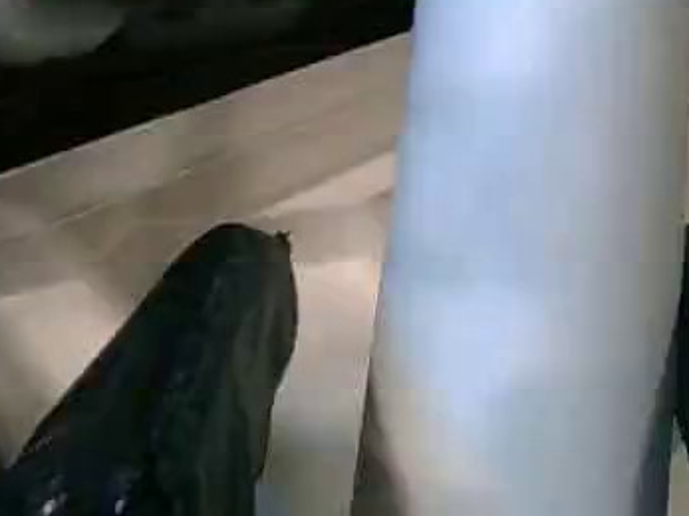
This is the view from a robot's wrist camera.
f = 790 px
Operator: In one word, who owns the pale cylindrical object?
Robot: Unknown
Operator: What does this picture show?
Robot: A close-up view of a pale, smooth cylindrical object beside a dark, rounded finger-like shape, with a light brown wood-like surface behind them.
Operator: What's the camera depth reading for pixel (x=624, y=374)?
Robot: In camera coordinates, pixel (x=624, y=374) has a depth of 3.2 inches.
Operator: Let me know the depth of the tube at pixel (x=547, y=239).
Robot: The range from the camera to the tube at pixel (x=547, y=239) is 3.2 inches.
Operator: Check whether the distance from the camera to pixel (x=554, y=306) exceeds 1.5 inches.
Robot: Yep.
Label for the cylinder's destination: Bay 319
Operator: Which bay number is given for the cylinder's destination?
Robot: Bay 319
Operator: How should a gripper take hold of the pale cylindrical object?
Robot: Close the fingers evenly on opposite sides of it, with gentle but firm pressure.
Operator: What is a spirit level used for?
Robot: It is used to check whether a surface is perfectly horizontal or vertical.
